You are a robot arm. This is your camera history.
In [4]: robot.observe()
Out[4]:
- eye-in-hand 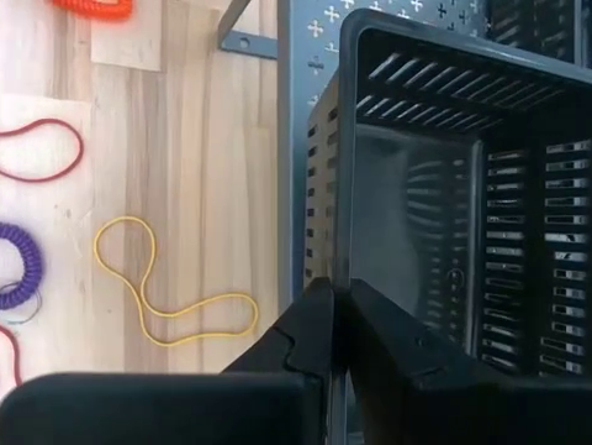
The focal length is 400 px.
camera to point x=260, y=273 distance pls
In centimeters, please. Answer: Around 30.3 centimetres.
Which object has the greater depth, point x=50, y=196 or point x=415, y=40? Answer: Looks like point x=50, y=196.
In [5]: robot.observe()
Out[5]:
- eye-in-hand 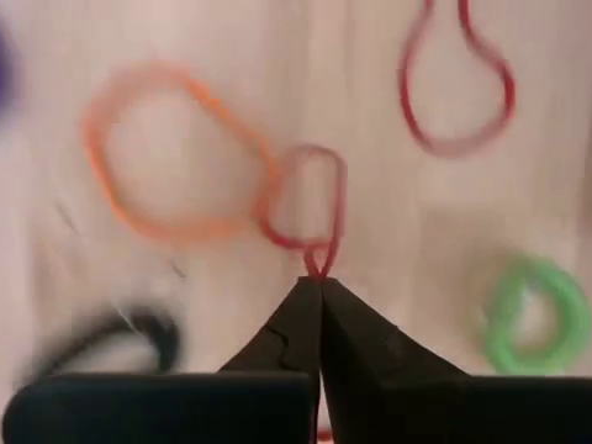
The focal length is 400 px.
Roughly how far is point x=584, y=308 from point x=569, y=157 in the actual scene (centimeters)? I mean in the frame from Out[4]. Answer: Roughly 5.4 centimetres in a straight line.
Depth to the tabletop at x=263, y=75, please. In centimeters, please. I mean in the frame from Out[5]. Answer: 13.5 centimetres, roughly.
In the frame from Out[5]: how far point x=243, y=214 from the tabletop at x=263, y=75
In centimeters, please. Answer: approx 4.8 centimetres
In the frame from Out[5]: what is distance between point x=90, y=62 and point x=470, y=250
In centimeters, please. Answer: They're about 15.1 centimetres apart.
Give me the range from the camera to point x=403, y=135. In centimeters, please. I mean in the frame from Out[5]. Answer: About 14.6 centimetres from the camera.
